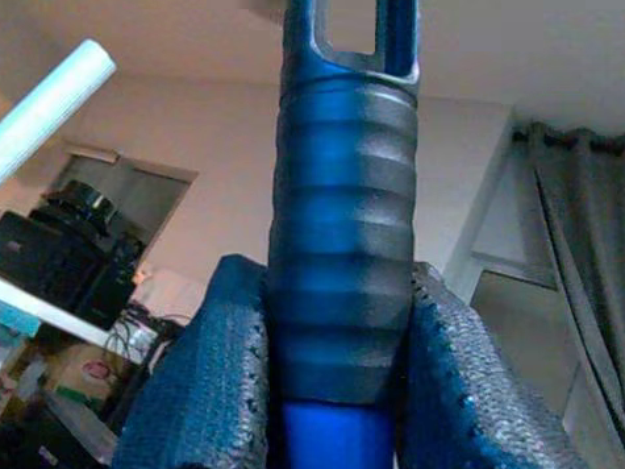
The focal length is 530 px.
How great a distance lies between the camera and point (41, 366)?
4.030ft

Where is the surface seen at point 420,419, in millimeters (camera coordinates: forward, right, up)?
(72, 14, -25)

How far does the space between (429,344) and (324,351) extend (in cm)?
1.5

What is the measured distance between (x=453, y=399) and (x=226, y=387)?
1.07 inches

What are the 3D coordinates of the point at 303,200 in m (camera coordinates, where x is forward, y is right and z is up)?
(0.081, -0.001, 0.005)

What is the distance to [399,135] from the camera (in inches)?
3.30

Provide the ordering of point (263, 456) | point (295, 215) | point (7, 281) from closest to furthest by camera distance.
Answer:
point (263, 456) < point (295, 215) < point (7, 281)

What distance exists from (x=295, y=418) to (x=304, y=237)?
26mm

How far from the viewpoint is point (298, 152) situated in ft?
0.269

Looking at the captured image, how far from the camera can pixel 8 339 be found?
1.065m

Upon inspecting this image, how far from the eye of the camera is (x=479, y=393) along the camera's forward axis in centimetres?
6.3

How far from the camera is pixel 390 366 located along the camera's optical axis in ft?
0.253

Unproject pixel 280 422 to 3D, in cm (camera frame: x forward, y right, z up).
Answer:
(7.7, -0.5, -2.7)

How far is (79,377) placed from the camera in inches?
48.20

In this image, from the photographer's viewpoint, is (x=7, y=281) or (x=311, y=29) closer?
(x=311, y=29)

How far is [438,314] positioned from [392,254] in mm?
11

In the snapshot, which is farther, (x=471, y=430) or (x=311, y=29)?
(x=311, y=29)

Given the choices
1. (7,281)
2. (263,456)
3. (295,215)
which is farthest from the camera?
(7,281)

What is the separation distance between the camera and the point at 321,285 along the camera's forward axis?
77mm

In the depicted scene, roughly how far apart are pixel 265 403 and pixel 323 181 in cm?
3.3

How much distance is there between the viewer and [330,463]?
74 mm

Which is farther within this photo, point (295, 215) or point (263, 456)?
point (295, 215)
